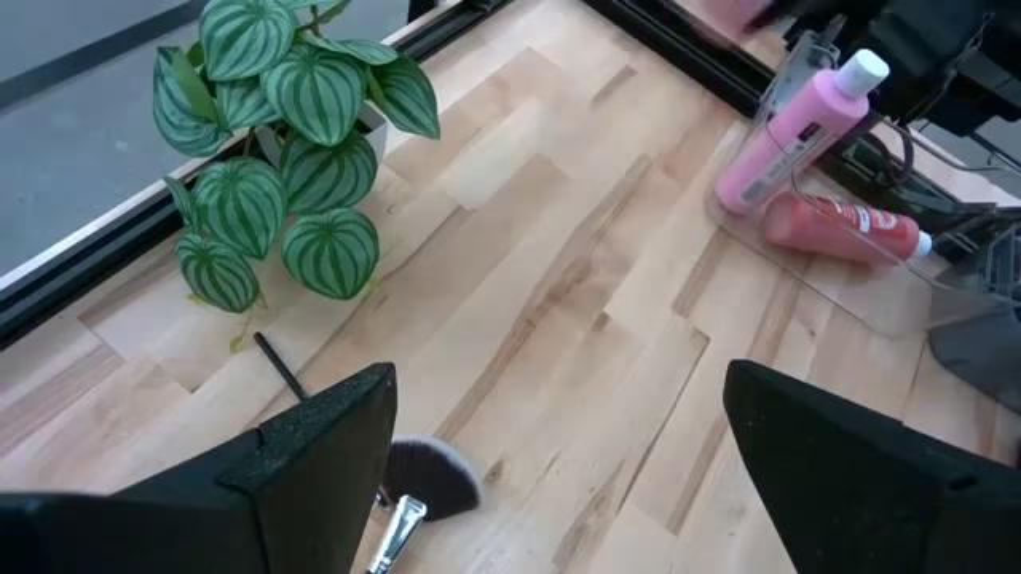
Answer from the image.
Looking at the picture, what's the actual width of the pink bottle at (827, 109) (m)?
I'd estimate 0.048 m.
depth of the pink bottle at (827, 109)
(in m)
Estimated at 0.381 m.
